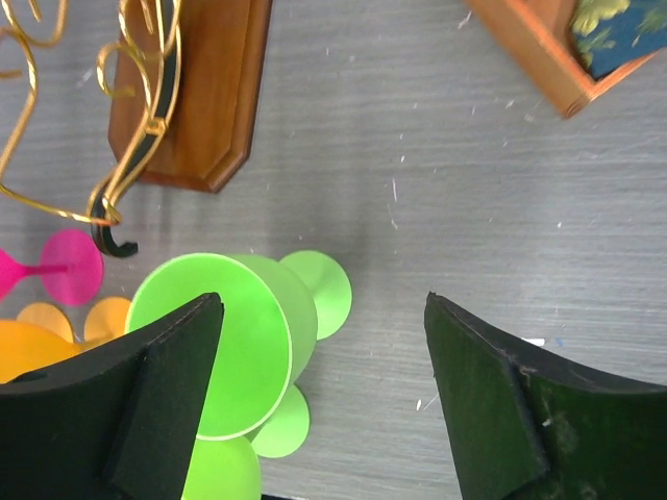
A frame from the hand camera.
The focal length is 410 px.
Does point <455, 424> appear closer to the camera than point <302, 29> in this picture?
Yes
Tell me the distance from the camera to point <444, 249>.
31.7 cm
What's the additional depth of point <474, 346> compared with point <100, 414>?
2.7 cm
In this image, which is closer: point <80, 378> or point <280, 161>?
Point <80, 378>
How far do you reckon point <444, 249> is from point <100, 414>?
27.9 cm
